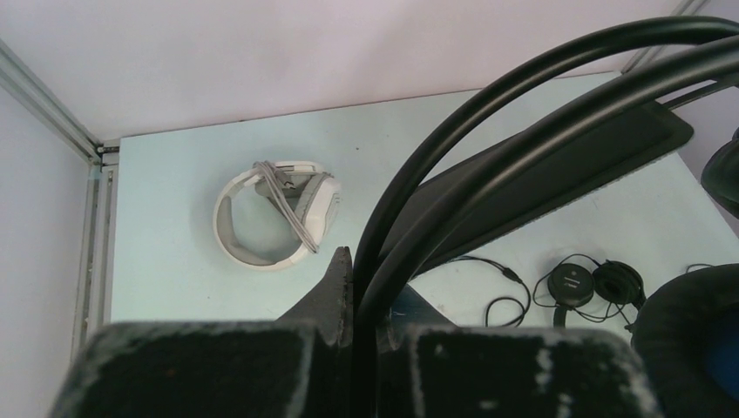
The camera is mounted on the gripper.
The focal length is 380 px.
Rotate this image 180 degrees: would the white headphones seen at x=303, y=178 then appear lower than the slim black headphones seen at x=614, y=280? yes
In the camera image, which way should you move to go from the slim black headphones seen at x=614, y=280 toward the white headphones seen at x=303, y=178, right or left? left
With pixel x growing to the right, is the x of the white headphones seen at x=303, y=178 minus the x of the slim black headphones seen at x=614, y=280 positive or negative? negative
